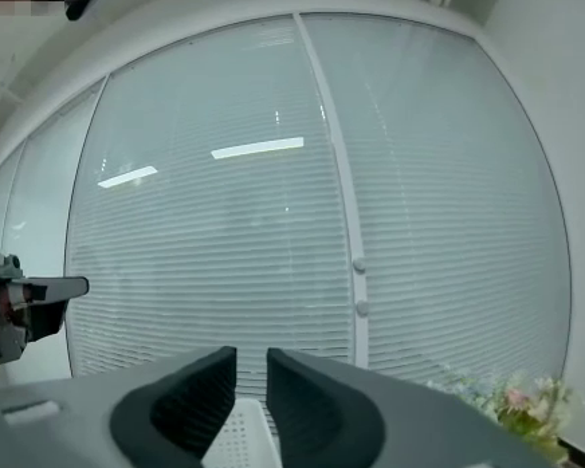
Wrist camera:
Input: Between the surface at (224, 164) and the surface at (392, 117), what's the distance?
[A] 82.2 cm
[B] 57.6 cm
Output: B
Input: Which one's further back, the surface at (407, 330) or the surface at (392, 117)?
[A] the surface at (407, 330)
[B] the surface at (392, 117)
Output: B
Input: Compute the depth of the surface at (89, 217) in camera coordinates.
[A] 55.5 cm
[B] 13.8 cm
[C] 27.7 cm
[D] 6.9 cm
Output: A
